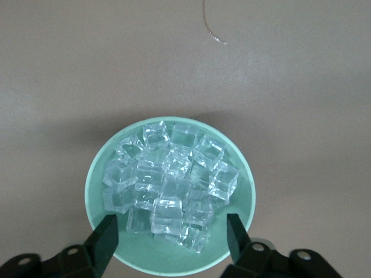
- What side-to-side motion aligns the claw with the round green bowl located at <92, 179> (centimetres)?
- left: 6.5cm
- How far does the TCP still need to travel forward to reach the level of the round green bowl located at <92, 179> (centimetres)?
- 1.9cm
